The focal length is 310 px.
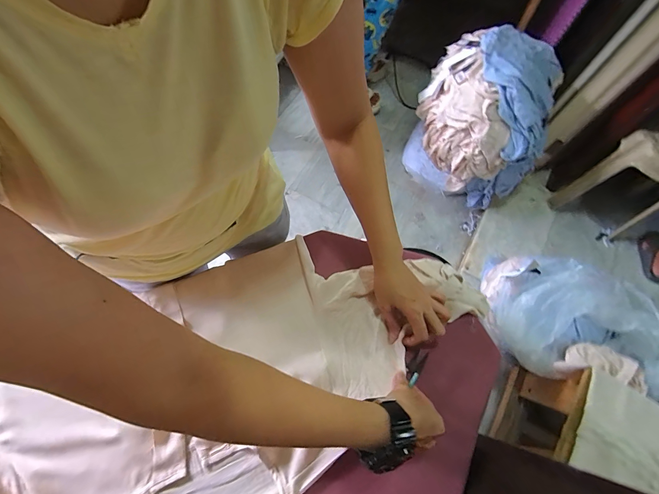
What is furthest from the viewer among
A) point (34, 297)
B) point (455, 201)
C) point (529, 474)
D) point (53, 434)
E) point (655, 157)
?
point (455, 201)

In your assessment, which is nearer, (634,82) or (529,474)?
(529,474)

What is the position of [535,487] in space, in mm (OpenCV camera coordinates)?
(218, 255, 333)

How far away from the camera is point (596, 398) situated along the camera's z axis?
757mm

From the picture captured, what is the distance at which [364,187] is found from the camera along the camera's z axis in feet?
1.511

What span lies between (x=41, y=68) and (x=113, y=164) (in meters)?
0.066

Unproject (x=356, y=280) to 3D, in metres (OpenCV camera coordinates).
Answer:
(0.046, 0.056, 0.531)

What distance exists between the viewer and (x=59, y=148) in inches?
7.20

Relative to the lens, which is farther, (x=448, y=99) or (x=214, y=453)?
(x=448, y=99)

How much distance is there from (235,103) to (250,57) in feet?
0.124

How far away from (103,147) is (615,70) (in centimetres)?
158.9

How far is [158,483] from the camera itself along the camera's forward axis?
0.414 meters

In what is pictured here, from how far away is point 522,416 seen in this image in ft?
3.501

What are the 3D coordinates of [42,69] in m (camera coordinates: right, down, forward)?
(-0.145, -0.090, 0.159)

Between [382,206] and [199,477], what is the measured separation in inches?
17.64

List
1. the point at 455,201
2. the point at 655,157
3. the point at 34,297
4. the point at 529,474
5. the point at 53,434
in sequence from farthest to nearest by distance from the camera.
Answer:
the point at 455,201, the point at 655,157, the point at 53,434, the point at 529,474, the point at 34,297

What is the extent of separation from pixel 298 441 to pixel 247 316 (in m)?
0.259

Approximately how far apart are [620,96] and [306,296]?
146.3cm

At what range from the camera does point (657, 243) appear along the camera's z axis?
1.473 m

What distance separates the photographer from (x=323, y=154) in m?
1.617

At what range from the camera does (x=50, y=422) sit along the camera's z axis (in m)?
0.435

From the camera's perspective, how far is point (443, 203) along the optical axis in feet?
5.049
